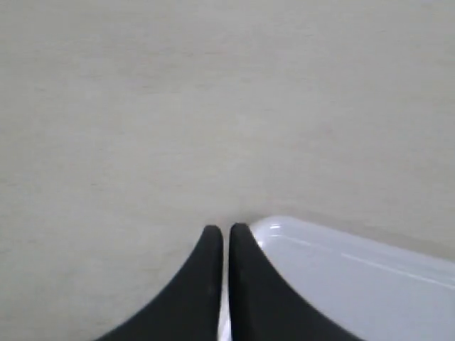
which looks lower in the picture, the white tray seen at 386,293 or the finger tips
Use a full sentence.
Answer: In the picture, the white tray seen at 386,293 appears lower than the finger tips.
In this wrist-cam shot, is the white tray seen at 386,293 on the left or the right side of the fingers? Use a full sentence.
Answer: Relative to my fingers, the white tray seen at 386,293 is on my right.
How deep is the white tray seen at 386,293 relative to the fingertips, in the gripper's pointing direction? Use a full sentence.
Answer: In the gripper's forward direction, the gap from the tips to the white tray seen at 386,293 measures 10.6 centimeters.
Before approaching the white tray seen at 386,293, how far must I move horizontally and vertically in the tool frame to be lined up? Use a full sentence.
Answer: To center the white tray seen at 386,293 on the tool axis, the gripper moves 12.0 centimeters to the right and 11.4 centimeters down.
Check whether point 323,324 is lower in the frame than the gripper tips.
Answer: Yes.
